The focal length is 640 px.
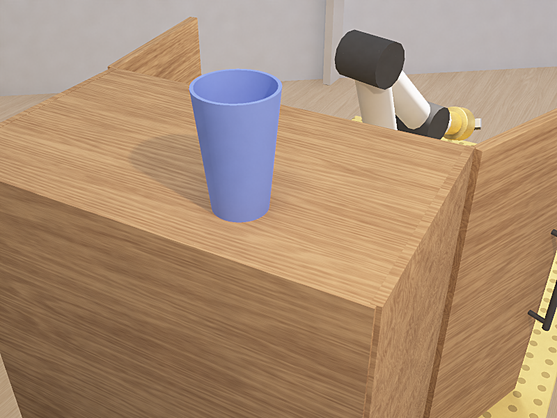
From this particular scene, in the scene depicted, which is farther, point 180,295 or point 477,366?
point 477,366

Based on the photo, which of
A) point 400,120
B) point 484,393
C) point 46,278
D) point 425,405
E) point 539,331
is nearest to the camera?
point 46,278

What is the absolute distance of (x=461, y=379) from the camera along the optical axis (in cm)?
89.1

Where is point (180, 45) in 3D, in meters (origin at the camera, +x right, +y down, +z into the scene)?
(-0.151, -0.252, 0.987)

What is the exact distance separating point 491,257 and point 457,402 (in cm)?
26.3

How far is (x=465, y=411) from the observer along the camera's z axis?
957mm

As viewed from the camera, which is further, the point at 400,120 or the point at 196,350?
the point at 400,120

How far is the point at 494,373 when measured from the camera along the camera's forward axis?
963 mm

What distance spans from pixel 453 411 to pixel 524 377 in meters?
0.222

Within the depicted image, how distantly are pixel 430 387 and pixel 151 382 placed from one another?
15.55 inches

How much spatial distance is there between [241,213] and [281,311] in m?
0.091

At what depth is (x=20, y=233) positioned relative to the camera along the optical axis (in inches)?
24.70

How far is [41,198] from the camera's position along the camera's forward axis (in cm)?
58.1

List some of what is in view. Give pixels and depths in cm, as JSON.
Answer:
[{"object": "cup", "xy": [237, 138], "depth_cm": 49.0}]

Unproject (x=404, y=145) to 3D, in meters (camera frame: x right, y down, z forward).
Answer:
(0.130, -0.066, 0.659)

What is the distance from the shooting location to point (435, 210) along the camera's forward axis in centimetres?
55.8

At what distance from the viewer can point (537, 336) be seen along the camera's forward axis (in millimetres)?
1158

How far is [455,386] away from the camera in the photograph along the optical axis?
0.888 meters
